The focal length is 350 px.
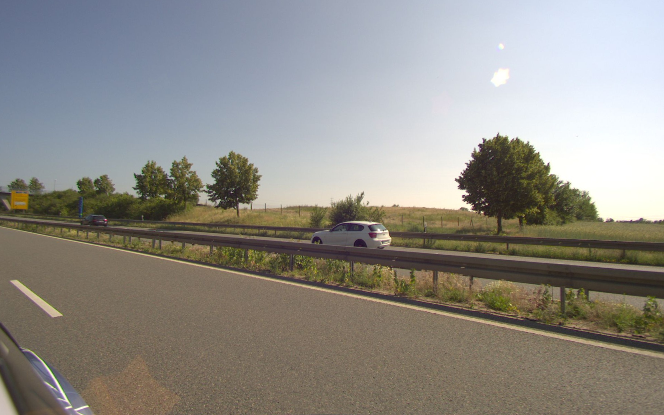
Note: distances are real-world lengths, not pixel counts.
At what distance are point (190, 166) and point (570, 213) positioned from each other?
54.7 m

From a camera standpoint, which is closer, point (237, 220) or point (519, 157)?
point (519, 157)

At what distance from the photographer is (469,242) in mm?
17461

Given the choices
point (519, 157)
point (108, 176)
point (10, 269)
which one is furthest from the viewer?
point (108, 176)

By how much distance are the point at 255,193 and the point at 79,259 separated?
27854mm

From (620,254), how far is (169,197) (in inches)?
1832

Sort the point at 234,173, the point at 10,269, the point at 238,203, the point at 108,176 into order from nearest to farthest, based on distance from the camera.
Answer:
1. the point at 10,269
2. the point at 234,173
3. the point at 238,203
4. the point at 108,176

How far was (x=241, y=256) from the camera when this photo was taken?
414 inches

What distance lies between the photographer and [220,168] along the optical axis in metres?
36.8

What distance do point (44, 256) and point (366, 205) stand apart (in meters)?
18.6

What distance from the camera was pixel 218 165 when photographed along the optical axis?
120 ft

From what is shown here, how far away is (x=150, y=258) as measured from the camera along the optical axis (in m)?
11.4

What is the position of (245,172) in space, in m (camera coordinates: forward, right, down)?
(36.95, -8.70, -3.55)

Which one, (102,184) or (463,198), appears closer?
(463,198)

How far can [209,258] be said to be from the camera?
37.8 ft

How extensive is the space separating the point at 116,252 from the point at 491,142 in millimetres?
26834

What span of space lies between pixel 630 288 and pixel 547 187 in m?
32.7

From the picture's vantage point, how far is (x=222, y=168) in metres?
38.2

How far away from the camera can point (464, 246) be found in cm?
1696

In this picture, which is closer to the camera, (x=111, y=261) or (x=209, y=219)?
(x=111, y=261)

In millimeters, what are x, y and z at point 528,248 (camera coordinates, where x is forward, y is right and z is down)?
(14937, 8719, 1793)

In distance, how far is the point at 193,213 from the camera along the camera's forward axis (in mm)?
47937

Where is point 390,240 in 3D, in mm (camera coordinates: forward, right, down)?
(14716, 2736, 1423)
